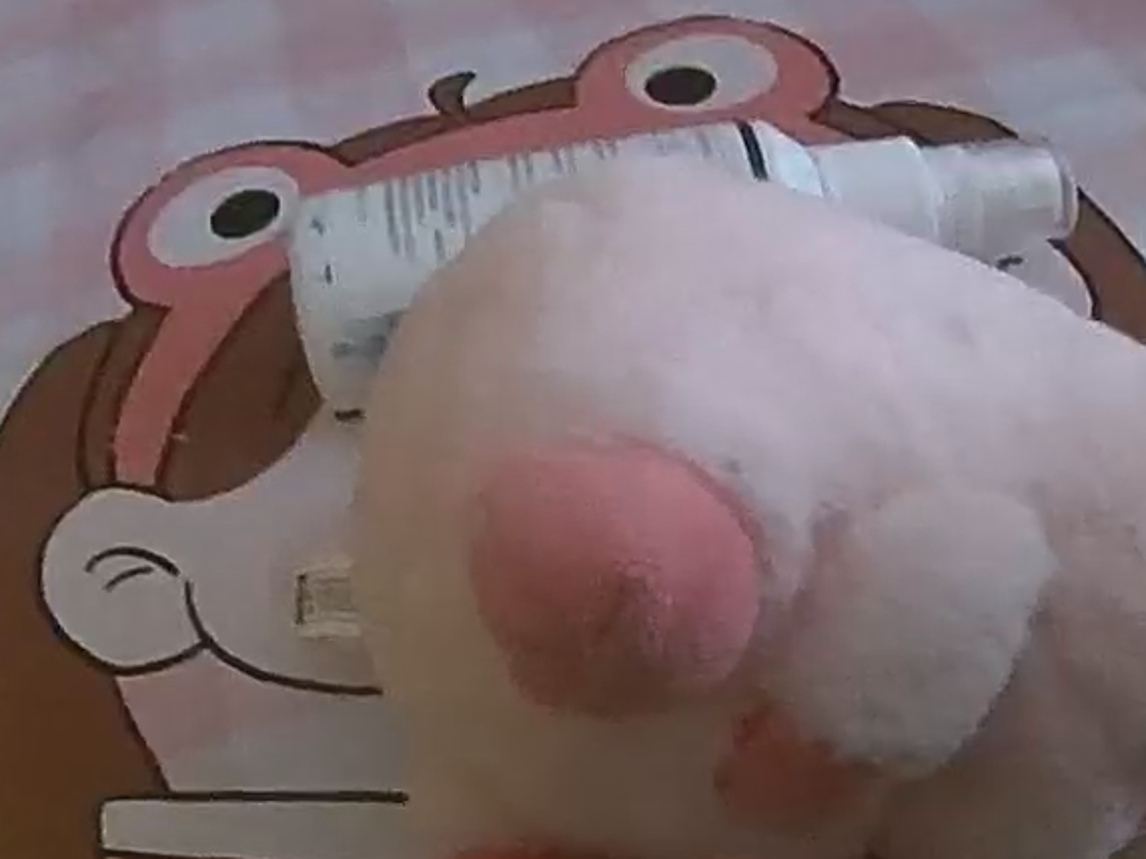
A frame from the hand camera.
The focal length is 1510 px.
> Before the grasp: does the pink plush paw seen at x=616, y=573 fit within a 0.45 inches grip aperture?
No
